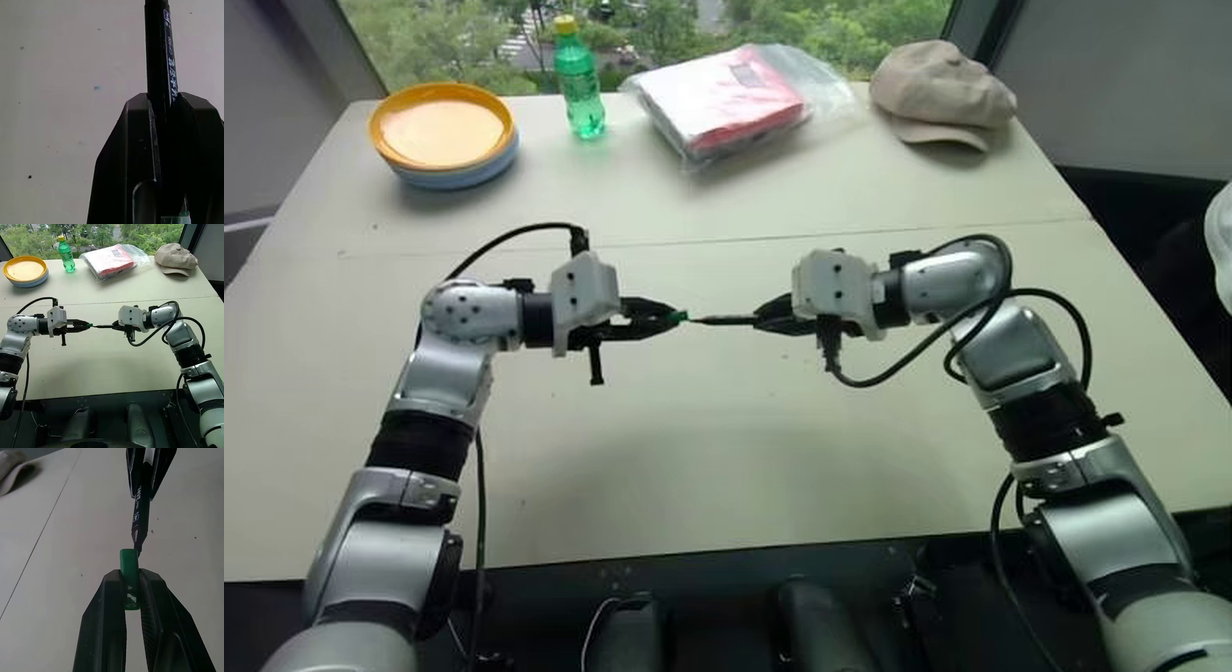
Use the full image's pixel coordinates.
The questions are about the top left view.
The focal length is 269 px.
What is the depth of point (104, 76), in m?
0.182
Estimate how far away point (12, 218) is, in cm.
13.0
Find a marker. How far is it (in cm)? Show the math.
Pixel: (160, 40)
Edges: (147, 92), (177, 90)
Size in the image = sqrt((177 - 147)**2 + (92 - 90)**2) = 30 px
Physical size ~ 1.1 cm
Depth = focal length * physical size / size in the image = 269 * 1.1 / 30 = 9.9 cm
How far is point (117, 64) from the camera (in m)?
0.189
